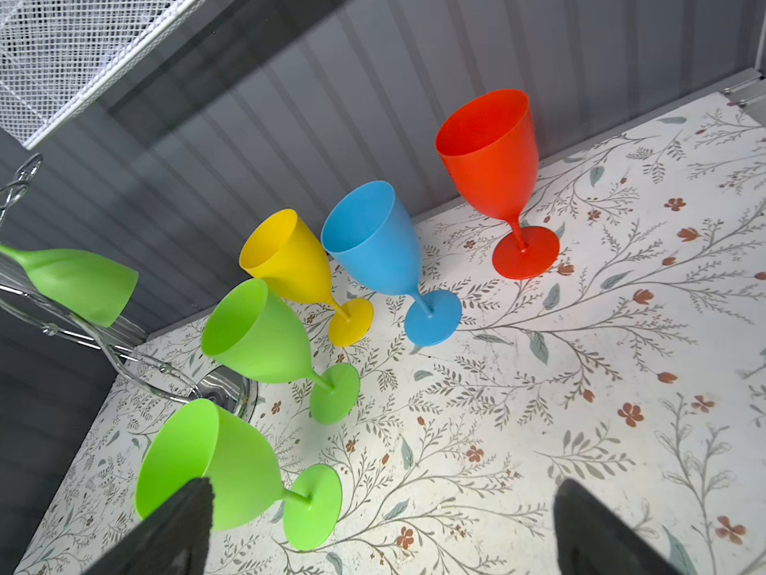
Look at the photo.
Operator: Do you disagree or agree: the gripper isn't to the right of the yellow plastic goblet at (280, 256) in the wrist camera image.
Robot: disagree
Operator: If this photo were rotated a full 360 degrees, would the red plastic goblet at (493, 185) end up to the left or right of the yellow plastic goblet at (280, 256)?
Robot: right
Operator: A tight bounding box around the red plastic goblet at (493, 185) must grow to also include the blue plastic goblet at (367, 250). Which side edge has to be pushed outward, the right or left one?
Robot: left
